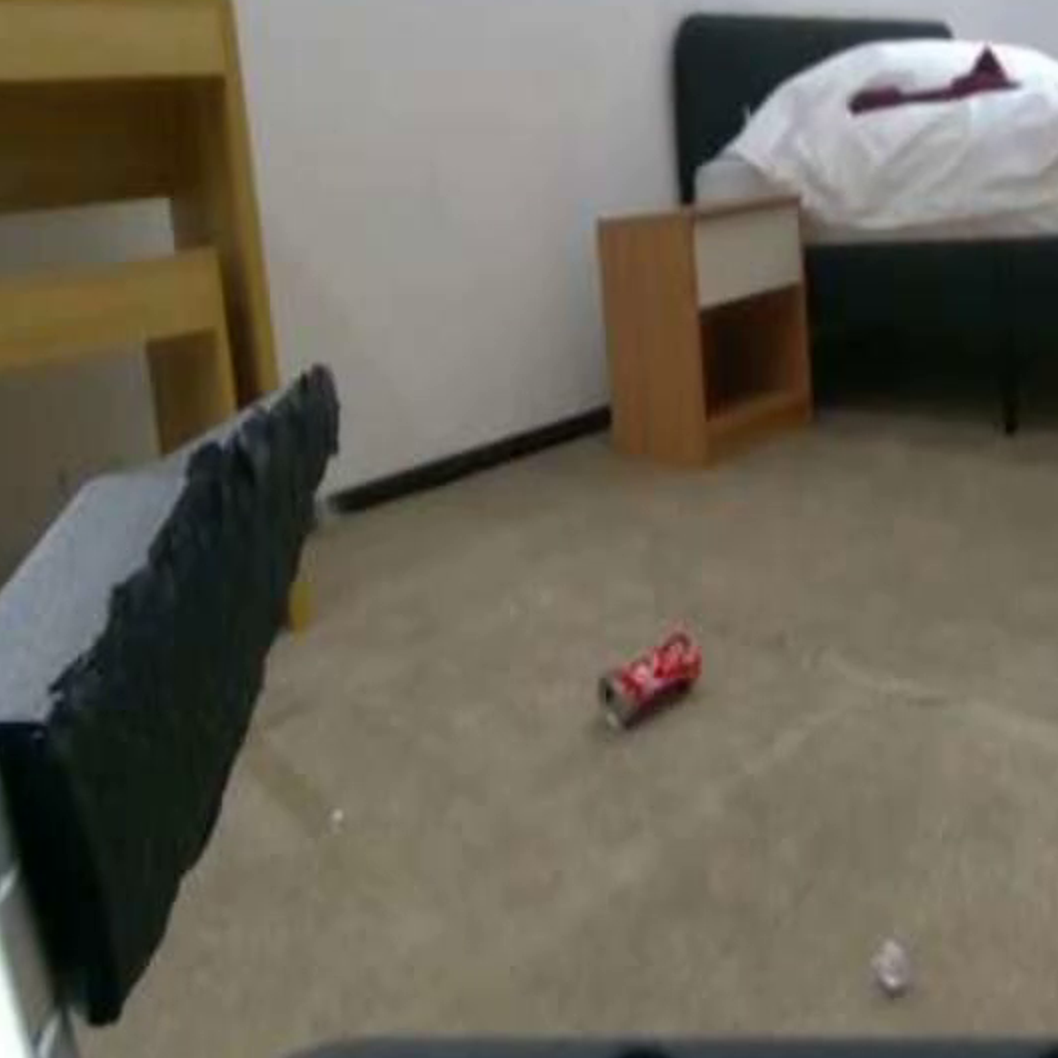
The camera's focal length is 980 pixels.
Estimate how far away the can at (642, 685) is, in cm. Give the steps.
Real span ≈ 14.1 cm
Edge pixels: (603, 709), (699, 651)
Span in pixels = √((699 - 603)² + (709 - 651)²) = 112 px
Distance = focal length × real span / span in pixels = 980 × 14.1 / 112 = 123.4 cm
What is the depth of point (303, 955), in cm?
89.9
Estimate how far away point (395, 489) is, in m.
2.314
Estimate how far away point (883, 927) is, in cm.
85.3
